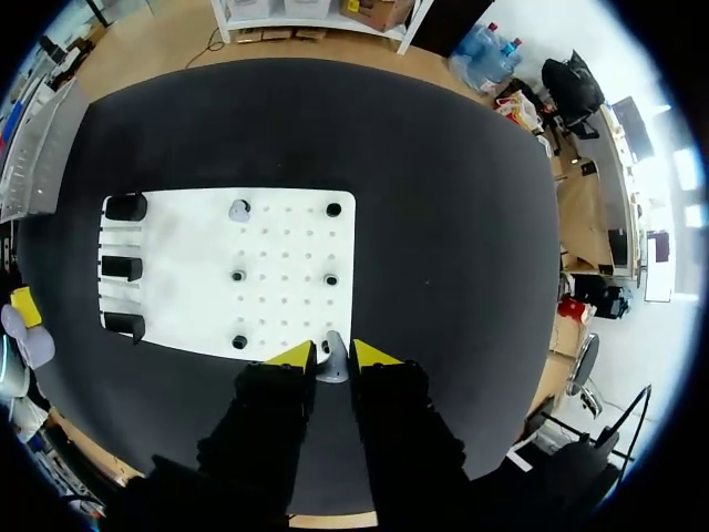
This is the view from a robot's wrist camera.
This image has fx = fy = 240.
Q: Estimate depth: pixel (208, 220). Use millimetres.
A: 188 mm
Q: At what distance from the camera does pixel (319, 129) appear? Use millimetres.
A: 209 mm
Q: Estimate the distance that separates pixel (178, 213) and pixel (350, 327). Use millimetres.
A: 197 mm
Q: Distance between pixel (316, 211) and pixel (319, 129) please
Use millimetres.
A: 88 mm
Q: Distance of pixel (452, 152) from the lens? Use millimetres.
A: 230 mm
